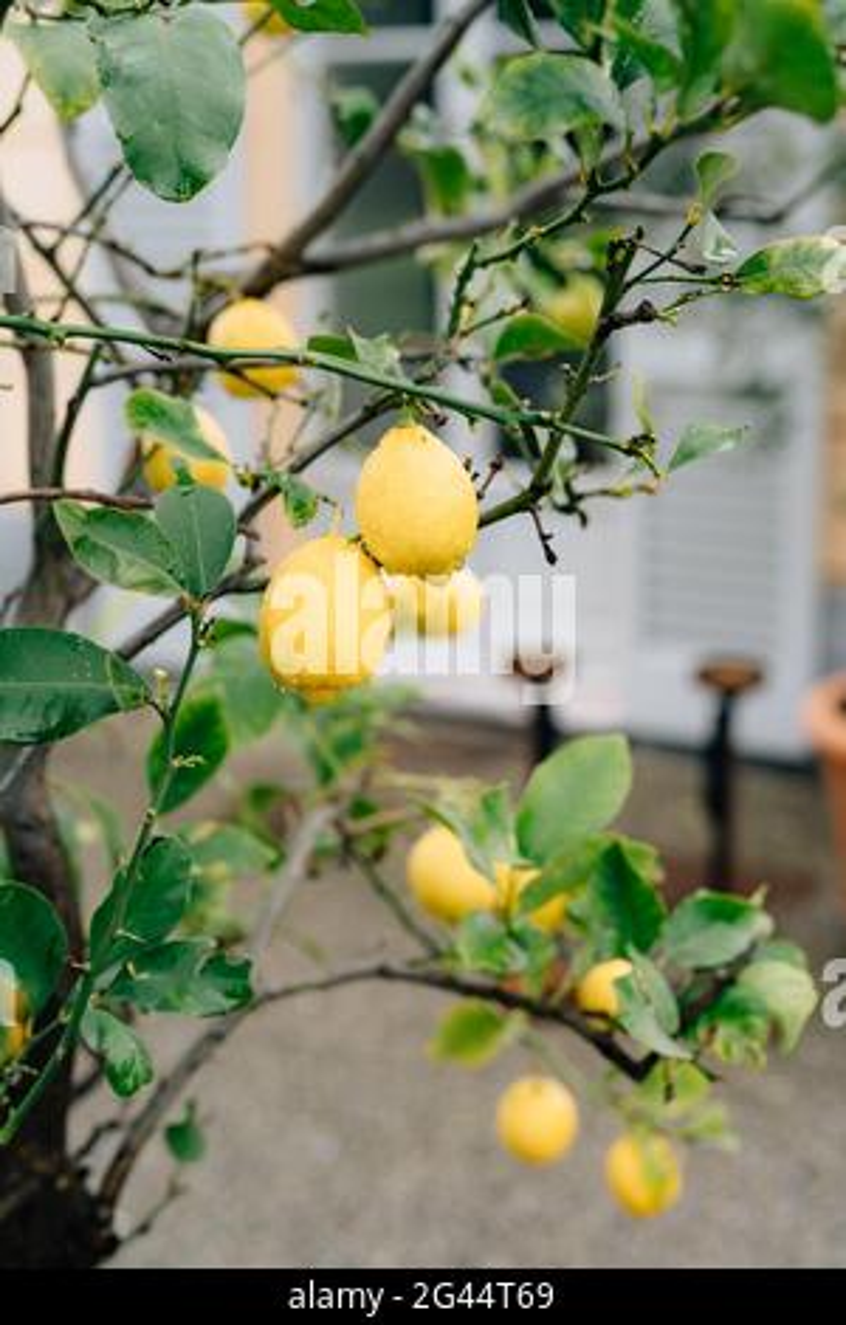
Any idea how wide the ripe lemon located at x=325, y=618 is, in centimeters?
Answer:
6.2 centimeters
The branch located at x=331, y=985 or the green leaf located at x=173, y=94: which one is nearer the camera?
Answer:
The green leaf
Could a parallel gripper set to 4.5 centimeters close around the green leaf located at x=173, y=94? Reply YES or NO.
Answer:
NO
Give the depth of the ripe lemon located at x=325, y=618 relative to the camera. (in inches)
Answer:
49.0 inches
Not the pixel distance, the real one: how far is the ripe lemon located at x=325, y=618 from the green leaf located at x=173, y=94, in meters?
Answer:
0.262 meters
